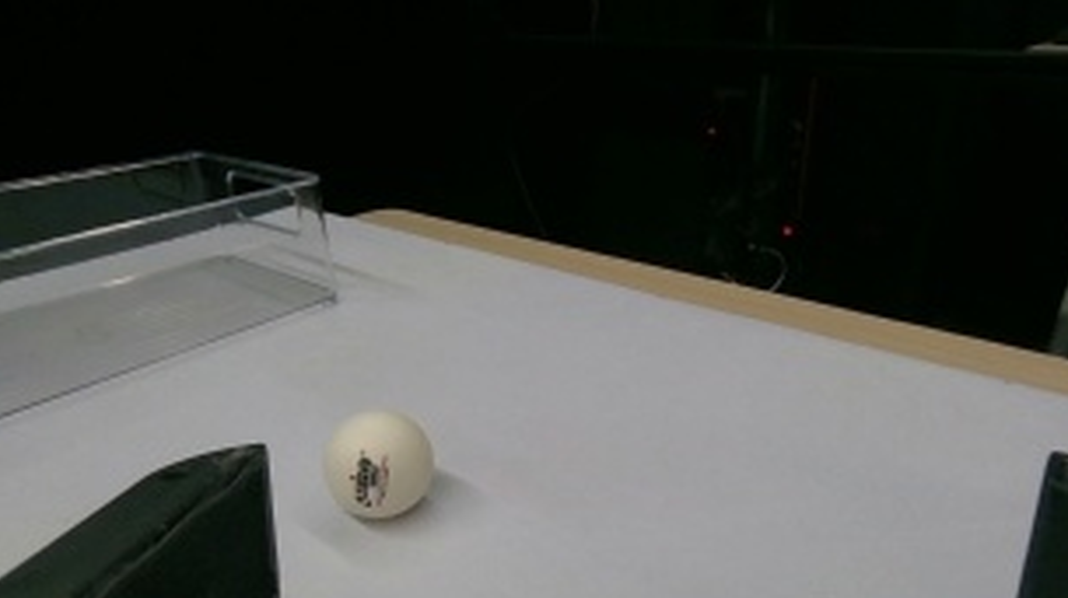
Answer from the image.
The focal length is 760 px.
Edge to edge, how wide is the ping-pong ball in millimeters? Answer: 37
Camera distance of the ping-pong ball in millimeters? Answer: 267
